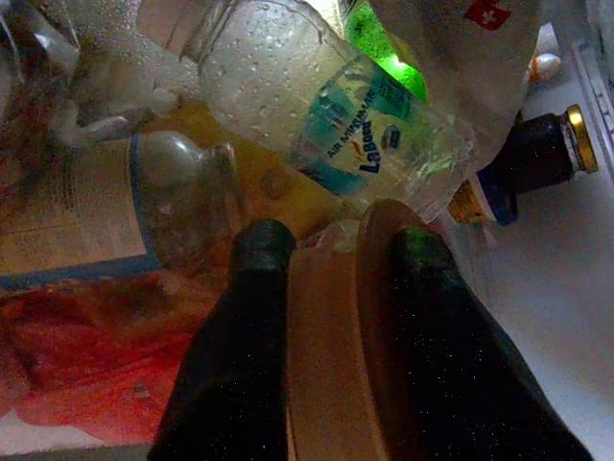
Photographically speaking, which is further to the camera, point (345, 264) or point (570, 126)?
point (570, 126)

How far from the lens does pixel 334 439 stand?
0.065 metres

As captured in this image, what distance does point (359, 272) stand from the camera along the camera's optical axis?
0.076 metres

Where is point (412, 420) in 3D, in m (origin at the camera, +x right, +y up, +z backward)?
(0.017, -0.031, -0.063)

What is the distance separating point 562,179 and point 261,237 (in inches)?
14.05

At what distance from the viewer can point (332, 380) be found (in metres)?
0.068

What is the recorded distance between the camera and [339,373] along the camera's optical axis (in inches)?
2.65

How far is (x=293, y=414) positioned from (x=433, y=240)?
47mm

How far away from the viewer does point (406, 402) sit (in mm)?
65

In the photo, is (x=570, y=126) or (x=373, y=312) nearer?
(x=373, y=312)

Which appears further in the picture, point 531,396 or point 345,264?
point 345,264

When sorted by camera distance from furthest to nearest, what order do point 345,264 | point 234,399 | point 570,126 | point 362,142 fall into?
point 570,126 > point 362,142 > point 345,264 > point 234,399

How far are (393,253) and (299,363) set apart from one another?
31mm

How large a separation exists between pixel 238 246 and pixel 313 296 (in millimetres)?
24

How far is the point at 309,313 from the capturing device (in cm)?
7.6

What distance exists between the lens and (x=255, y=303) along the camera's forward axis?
0.068 meters

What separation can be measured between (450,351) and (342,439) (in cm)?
2.3

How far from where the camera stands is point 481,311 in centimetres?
6.6

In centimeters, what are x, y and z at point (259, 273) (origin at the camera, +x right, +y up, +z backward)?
(-1.0, -0.9, -7.7)

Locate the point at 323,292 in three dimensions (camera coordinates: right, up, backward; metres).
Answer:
(0.003, -0.012, -0.076)

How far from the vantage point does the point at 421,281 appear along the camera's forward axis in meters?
0.073

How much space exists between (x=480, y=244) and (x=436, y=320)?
15.69 inches

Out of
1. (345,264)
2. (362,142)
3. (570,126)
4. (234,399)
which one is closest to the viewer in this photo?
(234,399)
